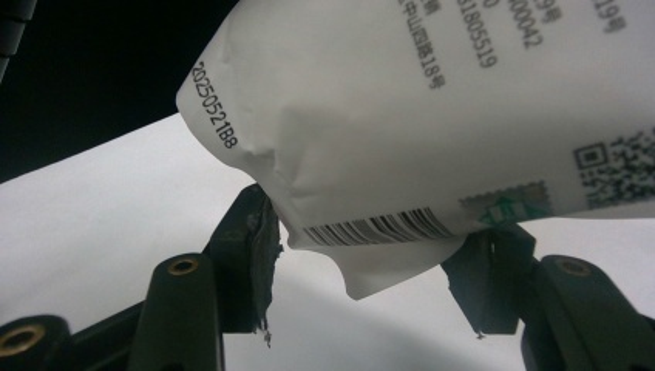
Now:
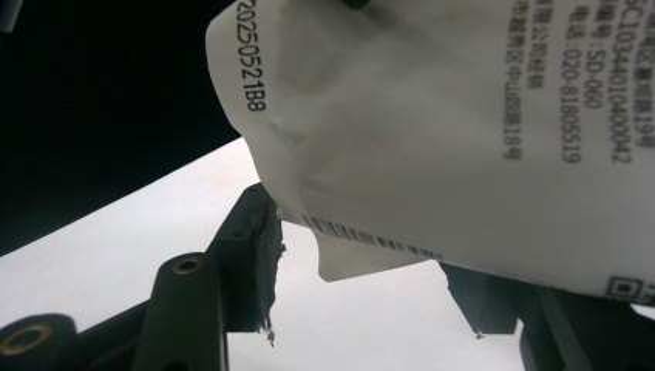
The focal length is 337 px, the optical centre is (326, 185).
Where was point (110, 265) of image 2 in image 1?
[145, 175]
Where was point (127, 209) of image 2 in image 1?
[162, 132]
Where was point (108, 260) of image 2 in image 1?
[144, 172]
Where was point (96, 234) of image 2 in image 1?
[133, 151]
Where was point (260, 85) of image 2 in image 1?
moved
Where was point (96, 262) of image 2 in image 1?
[133, 172]
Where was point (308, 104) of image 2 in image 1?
moved
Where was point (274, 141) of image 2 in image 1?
moved
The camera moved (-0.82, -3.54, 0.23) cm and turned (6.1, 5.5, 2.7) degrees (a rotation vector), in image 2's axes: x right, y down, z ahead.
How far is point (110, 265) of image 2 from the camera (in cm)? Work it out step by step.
Same point in image 1: (145, 175)
Lens distortion: small
Corrected for the turn = (145, 175) rotated by (-6.1, -5.5, -2.7) degrees = (101, 221)
Shift in y = 221 - 265 = -44 px
Pixels from centre = 221 - 185 = 36 px
Depth = (focal length * move down - pixels from centre * move ahead) / shift = (337 * (-3.54) - 36 * 0.23) / (-44) = (-1192.98 - 8.28) / (-44) = -1201.26 / (-44) = 27.3 cm
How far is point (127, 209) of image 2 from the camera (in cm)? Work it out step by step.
Same point in image 1: (162, 132)
Lens distortion: small
Corrected for the turn = (162, 132) rotated by (-6.1, -5.5, -2.7) degrees = (120, 175)
Shift in y = 175 - 209 = -34 px
Pixels from centre = 175 - 185 = -10 px
Depth = (focal length * move down - pixels from centre * move ahead) / shift = (337 * (-3.54) - (-10) * 0.23) / (-34) = (-1192.98 - (-2.3)) / (-34) = -1190.68 / (-34) = 35.0 cm
